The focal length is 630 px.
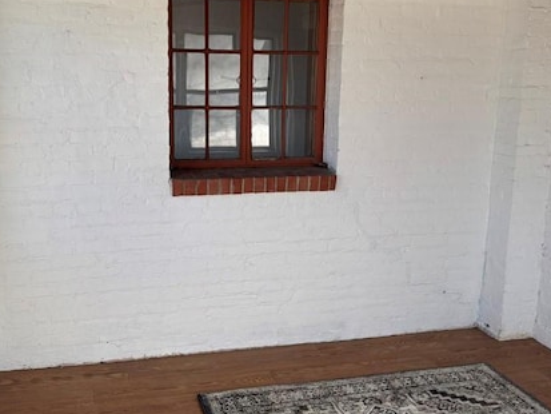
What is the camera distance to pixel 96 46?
3.41 meters

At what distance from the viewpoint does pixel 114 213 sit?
3.65 metres

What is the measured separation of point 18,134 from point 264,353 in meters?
1.98

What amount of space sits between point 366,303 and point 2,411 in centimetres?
229

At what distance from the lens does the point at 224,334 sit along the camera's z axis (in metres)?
4.01

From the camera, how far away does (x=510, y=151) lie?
412cm

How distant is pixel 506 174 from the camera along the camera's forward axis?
4.17 metres

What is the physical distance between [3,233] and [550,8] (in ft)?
11.5

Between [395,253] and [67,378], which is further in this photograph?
[395,253]

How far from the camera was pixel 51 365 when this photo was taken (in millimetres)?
3711

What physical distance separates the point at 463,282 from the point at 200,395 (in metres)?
2.02

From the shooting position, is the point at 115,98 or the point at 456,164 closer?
the point at 115,98

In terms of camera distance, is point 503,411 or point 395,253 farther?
point 395,253

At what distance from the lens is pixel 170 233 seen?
378cm

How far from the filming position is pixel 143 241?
147 inches

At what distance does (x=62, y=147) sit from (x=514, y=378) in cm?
292

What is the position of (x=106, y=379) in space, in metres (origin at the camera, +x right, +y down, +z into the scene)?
(-0.97, 0.99, 3.60)

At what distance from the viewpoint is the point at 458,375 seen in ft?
12.4

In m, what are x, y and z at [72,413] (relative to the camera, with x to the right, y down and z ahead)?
(-1.04, 1.06, 3.24)

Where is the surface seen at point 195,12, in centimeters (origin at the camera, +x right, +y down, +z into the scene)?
(-48, -117, 376)

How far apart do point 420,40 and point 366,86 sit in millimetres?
448
